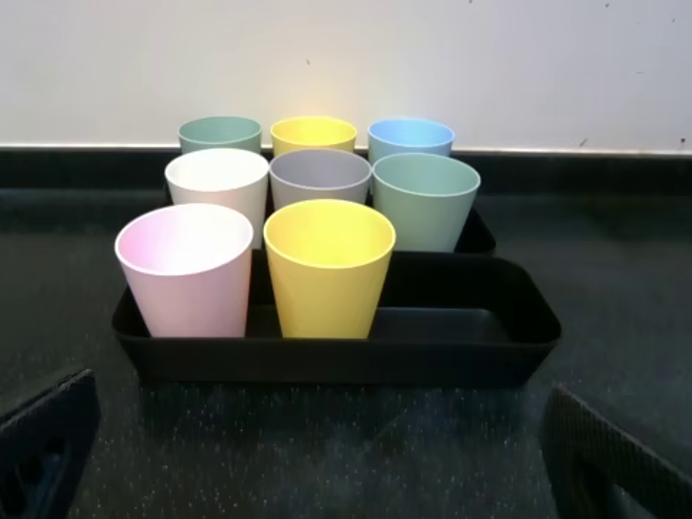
1. Give me the depth of the yellow cup at (329, 237). Roughly is fine.
30 centimetres
2. Any idea how wide the yellow cup at (329, 237) is? Roughly is fine.
6 centimetres
3. I need the width of the pink cup at (182, 247). Roughly is fine.
7 centimetres
